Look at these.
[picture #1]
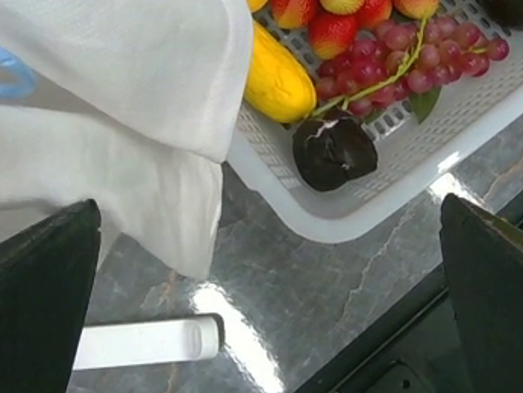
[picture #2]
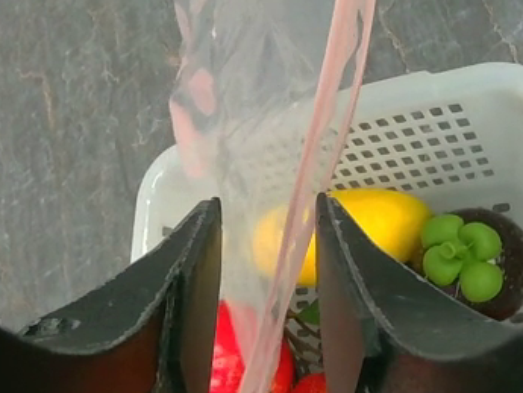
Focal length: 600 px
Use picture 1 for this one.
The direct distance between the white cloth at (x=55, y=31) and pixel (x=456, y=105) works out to 35cm.
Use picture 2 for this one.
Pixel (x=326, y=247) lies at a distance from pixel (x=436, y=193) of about 28cm.
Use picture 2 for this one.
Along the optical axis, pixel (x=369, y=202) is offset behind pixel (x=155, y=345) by 29cm.
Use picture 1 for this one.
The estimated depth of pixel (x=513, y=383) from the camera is 11cm.
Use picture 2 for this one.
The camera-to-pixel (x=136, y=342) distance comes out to 7cm.
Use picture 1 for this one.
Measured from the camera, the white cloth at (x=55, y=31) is 15cm away.
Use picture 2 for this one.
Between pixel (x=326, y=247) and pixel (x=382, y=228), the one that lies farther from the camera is pixel (x=382, y=228).
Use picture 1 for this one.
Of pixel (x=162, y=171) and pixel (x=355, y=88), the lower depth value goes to pixel (x=162, y=171).
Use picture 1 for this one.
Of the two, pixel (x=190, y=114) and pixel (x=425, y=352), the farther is pixel (x=425, y=352).
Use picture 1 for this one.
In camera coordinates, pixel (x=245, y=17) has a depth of 21cm.
